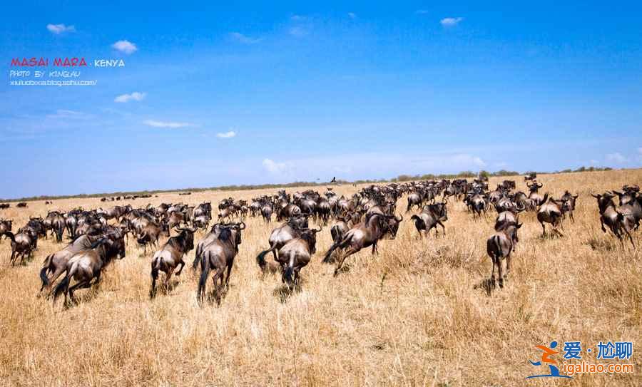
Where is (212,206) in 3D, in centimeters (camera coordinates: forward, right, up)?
(3750, -1228, -146)

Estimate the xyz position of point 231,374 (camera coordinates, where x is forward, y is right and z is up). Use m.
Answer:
(4.70, -1.27, -2.58)

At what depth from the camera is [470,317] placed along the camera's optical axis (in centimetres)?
555

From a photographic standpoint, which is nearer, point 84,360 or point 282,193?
point 84,360

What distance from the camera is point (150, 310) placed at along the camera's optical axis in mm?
7254

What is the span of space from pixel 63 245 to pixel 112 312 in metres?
12.9

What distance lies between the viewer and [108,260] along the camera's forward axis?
32.3 feet

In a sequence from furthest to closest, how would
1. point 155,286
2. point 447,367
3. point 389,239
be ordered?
point 389,239, point 155,286, point 447,367

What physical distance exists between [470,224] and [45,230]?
23977 mm

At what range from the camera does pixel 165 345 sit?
18.2 feet

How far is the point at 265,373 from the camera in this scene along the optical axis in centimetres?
477

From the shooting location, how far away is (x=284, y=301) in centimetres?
736

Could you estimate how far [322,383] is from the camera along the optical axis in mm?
4297

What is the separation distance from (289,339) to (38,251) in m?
16.1

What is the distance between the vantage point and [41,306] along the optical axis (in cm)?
761

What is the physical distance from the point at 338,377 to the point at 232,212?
70.9 feet

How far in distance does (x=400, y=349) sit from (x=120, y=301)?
7.02m

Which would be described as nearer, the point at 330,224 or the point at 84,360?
the point at 84,360

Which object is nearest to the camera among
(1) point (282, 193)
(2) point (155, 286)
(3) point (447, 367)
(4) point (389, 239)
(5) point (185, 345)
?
(3) point (447, 367)

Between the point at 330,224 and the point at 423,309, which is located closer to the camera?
the point at 423,309

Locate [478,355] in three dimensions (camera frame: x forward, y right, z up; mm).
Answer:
(4820, 2297, -2365)

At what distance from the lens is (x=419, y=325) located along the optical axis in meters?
5.81

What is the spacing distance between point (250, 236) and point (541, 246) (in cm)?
1200
